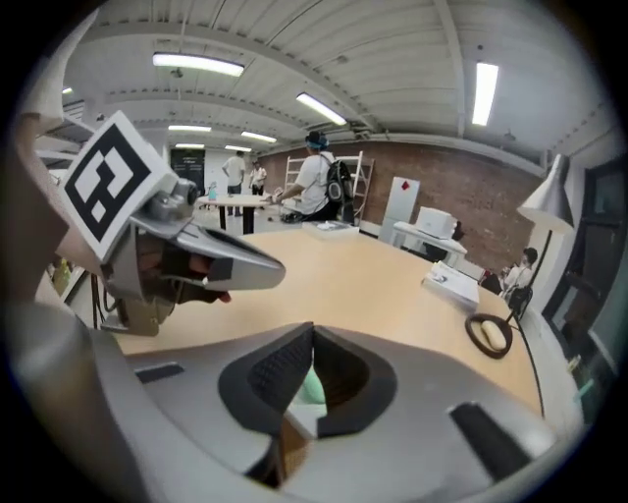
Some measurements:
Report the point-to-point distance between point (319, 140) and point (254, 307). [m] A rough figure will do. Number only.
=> 1.5
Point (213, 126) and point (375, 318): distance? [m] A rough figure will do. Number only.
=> 6.3
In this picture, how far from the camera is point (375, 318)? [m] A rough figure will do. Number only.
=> 0.3
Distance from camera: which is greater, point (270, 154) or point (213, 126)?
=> point (270, 154)
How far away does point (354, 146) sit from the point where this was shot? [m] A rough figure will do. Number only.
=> 3.6
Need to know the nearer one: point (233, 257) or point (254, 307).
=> point (233, 257)
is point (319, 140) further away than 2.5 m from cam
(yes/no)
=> No.
